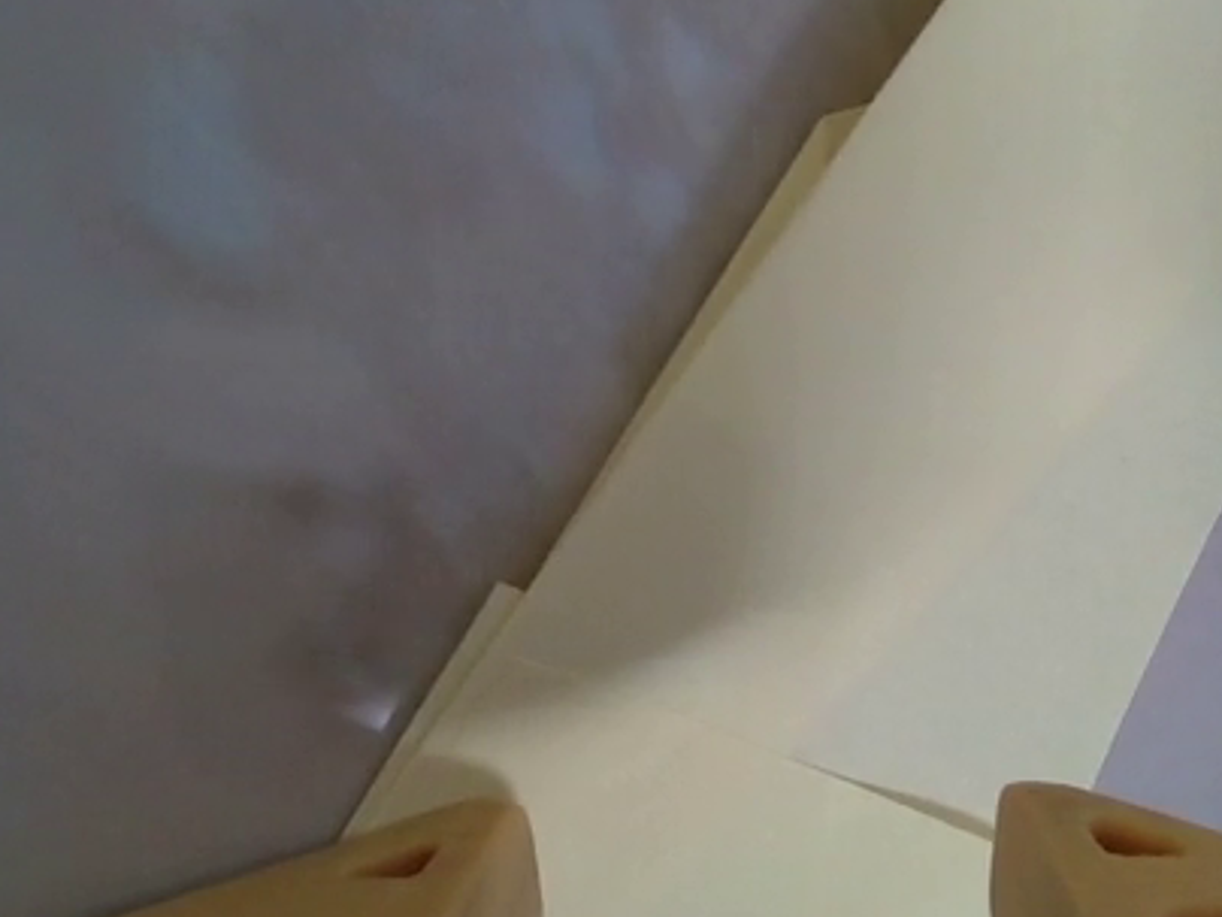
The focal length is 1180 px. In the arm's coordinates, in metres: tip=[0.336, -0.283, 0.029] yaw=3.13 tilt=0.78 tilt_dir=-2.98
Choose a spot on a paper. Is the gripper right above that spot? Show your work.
Paper: at (1057, 388)
Spot straight below the gripper: (646, 767)
Error right in the image ≈ 0.058 m
Error up in the image ≈ 0.023 m
Image right, in the arm's axes = (cos(yaw), sin(yaw)) = (cos(3.13), sin(3.13)) = (-1.000, 0.012)
Image up, in the arm's axes = (-sin(yaw), cos(yaw)) = (-0.012, -1.000)
Move = error right × image right + error up × image up = 0.058 × (-1.000, 0.012) + 0.023 × (-0.012, -1.000) = (-0.058, -0.022) m
Target = tip + move = (0.336, -0.283) + (-0.058, -0.022) = (0.278, -0.305) m
Length of the move = √((-0.058)² + (-0.022)²) = 0.062 m
Lined up (within 0.02 m)? 0.062 ≥ 0.02, so no
